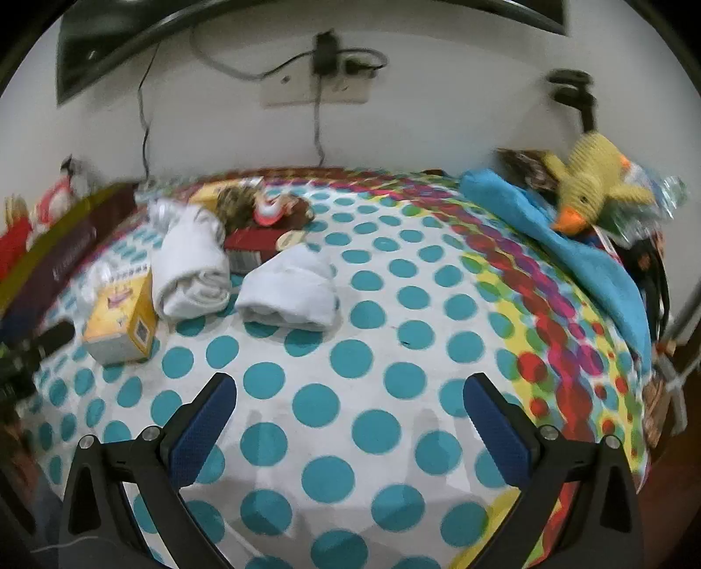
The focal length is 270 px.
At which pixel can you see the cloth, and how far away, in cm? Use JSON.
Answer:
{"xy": [373, 372], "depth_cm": 14.9}

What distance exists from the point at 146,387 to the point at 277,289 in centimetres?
11.3

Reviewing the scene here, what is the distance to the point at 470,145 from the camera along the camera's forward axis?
369 millimetres

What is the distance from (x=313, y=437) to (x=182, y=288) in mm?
123

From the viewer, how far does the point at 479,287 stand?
202 mm

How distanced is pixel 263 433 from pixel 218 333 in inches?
3.10

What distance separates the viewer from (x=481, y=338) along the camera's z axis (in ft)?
0.544

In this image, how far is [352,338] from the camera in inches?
6.57

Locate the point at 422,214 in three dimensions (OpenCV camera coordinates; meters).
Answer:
(0.082, -0.095, 0.289)

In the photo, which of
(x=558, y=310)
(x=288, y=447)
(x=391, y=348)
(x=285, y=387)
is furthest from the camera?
(x=558, y=310)

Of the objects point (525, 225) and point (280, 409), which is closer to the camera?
point (280, 409)

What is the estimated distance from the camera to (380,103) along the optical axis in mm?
342

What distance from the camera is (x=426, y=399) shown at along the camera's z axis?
136 mm

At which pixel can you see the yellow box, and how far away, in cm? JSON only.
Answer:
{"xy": [123, 320], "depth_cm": 13.3}

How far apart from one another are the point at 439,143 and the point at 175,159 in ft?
1.669

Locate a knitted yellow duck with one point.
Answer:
[592, 180]

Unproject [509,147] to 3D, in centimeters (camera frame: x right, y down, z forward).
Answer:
(27.7, -26.0, 35.4)

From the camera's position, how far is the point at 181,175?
0.440 meters

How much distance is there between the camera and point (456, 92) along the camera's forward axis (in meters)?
0.309

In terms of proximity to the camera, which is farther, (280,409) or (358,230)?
(358,230)
